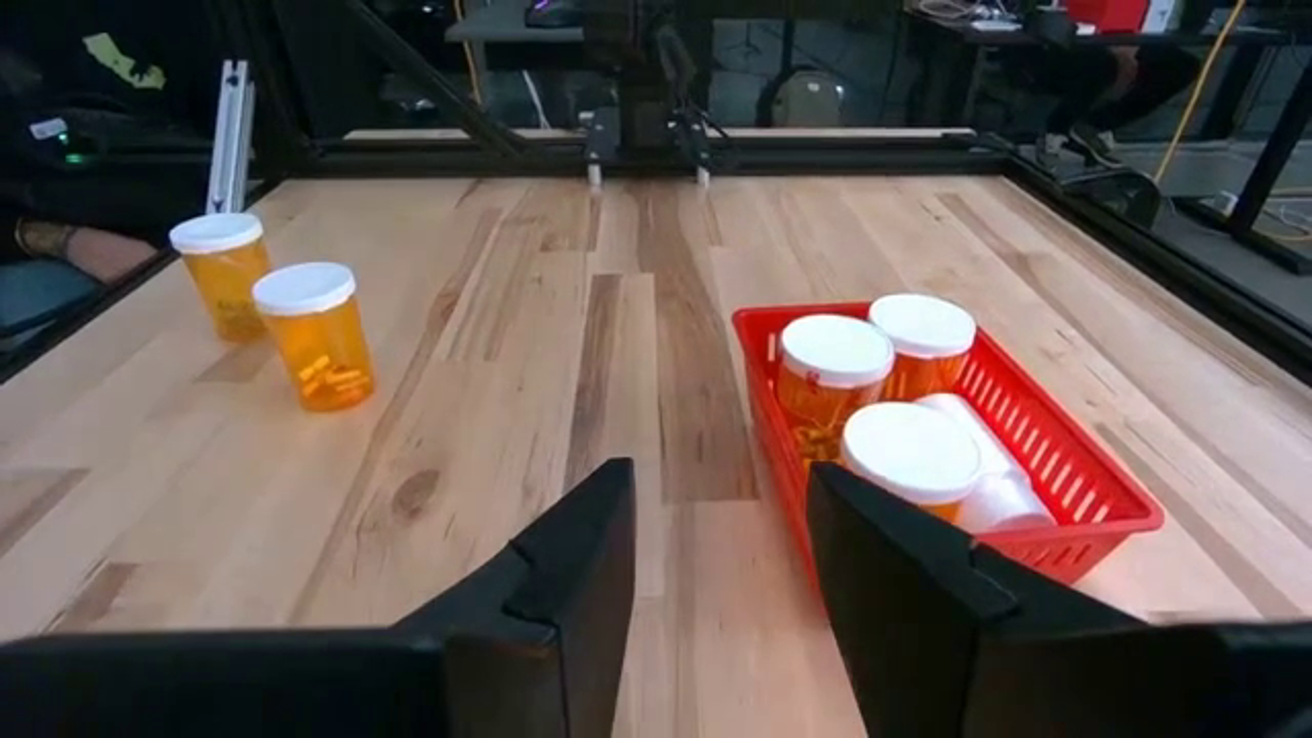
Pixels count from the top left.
Prompt: How much distance separates the camera from the pill bottle located at [308, 304]? Reply in plain English.
Response: About 12.2 inches from the camera.

Prompt: Quick question, how long is the pill bottle located at [308, 304]? Reply in plain English.
Response: About 3.0 inches.

Prompt: is the white cap located at [835, 347] over 1 inch wide
Write 1 for yes and 0 for no.
Response: 1

Prompt: Compare the depth of the white cap located at [835, 347] and the slotted red basket located at [1099, 503]. Which is farther? Reply in plain English.
Response: The white cap, by depth.

